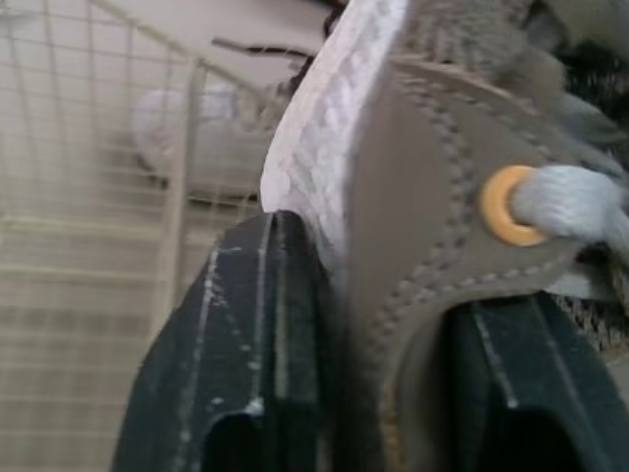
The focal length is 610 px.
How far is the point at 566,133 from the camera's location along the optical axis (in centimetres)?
7.2

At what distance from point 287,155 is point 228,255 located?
0.025 m

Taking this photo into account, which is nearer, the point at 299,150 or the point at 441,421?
the point at 441,421

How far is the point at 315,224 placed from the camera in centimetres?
8.4

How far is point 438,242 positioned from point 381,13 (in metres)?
0.035

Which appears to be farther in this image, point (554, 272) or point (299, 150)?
point (299, 150)

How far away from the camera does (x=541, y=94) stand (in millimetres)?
76

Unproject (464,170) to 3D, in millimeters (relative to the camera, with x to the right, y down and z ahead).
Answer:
(16, -7, 67)

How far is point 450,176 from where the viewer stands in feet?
0.220

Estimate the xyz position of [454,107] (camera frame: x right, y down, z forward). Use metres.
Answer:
(0.016, -0.015, 0.070)

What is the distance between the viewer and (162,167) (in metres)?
0.343

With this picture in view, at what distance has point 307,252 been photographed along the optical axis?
79mm

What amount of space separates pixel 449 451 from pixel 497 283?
0.017m

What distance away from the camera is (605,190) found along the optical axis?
6.8cm

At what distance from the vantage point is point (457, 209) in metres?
0.066

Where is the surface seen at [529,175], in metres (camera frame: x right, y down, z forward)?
(0.023, -0.007, 0.066)

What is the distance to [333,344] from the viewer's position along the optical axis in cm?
7.4

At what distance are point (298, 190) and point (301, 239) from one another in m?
0.012

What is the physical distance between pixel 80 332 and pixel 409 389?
0.849 feet
